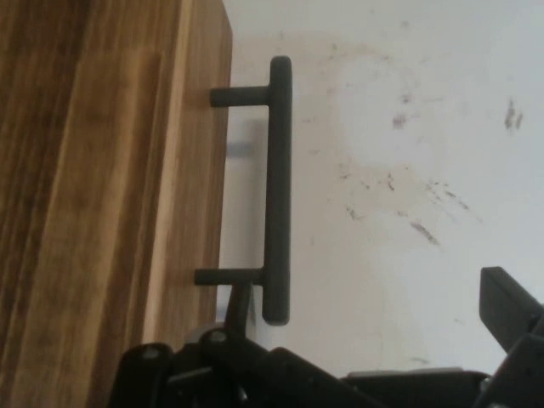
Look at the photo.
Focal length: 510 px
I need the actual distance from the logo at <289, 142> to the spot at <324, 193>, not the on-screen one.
Logo not found.

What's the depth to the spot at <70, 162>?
About 26.2 cm.

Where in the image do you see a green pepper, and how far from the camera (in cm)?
Can't see any green pepper.

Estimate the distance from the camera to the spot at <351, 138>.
About 40.0 cm.

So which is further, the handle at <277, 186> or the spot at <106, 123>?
The handle at <277, 186>.

